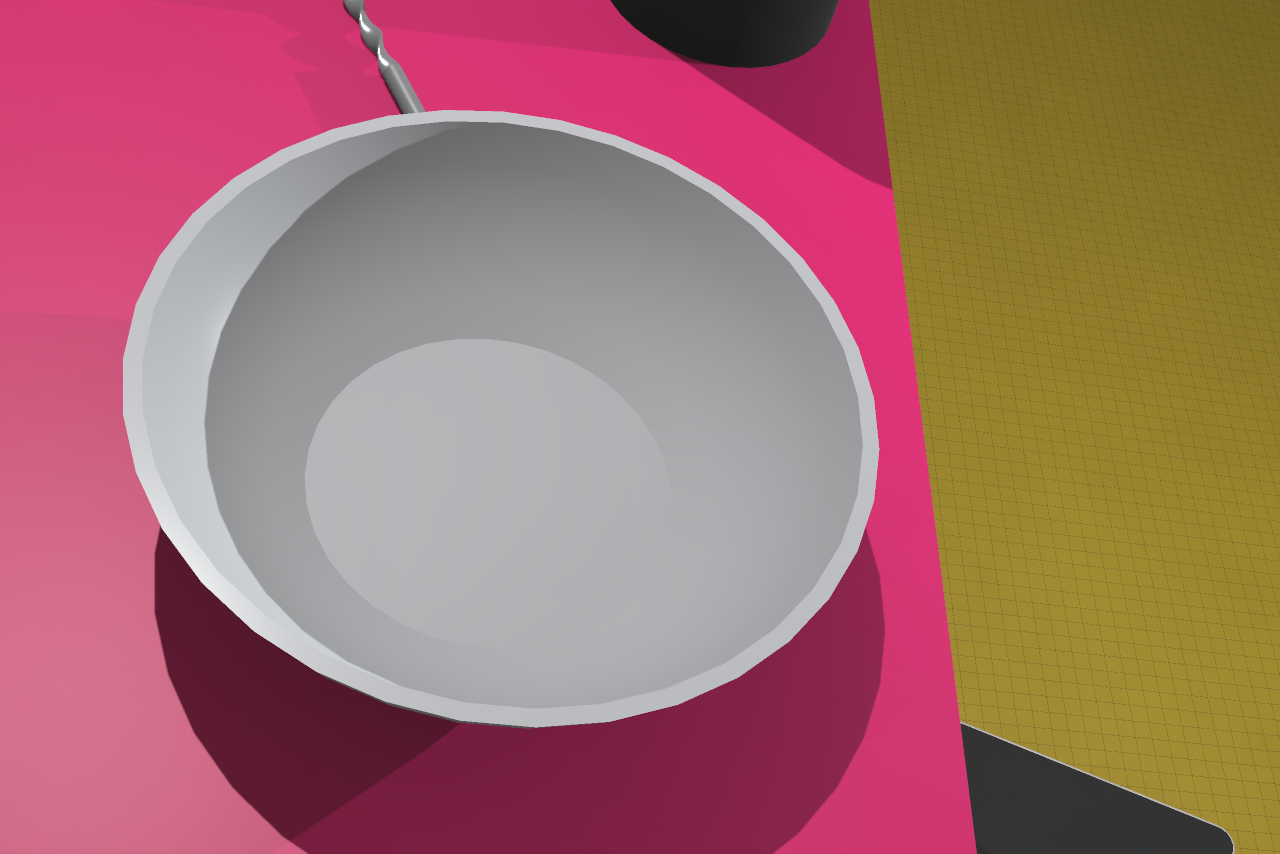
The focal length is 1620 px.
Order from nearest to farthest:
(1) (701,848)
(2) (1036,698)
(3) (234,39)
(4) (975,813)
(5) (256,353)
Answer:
(1) (701,848)
(5) (256,353)
(3) (234,39)
(4) (975,813)
(2) (1036,698)

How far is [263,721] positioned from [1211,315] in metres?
0.796

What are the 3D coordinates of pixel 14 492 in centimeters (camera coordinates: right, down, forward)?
(-11.0, 1.2, 28.5)

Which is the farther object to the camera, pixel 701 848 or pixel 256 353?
pixel 256 353

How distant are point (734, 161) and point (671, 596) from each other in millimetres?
122

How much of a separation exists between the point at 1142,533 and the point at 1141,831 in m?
0.173

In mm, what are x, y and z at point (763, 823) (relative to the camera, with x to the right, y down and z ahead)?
(21, 68, 278)

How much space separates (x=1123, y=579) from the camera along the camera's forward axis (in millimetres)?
825

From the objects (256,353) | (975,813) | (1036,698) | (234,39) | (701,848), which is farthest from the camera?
(1036,698)

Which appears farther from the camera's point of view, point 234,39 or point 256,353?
point 234,39

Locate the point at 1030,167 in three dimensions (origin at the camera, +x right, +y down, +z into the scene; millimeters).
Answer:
(239, -159, 994)

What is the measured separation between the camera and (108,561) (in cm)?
28.1

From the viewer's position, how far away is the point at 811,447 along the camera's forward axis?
295 mm

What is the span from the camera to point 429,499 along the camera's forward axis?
297 mm

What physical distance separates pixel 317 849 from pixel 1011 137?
0.835m

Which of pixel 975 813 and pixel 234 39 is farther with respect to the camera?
pixel 975 813

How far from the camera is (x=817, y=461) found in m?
0.292

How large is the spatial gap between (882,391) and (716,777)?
97 mm

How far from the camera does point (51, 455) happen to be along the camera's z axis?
0.955 feet

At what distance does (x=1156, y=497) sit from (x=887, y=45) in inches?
13.74

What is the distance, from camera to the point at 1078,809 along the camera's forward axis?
0.734 m

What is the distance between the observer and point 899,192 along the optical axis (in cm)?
95.7

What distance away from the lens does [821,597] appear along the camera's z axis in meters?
0.263
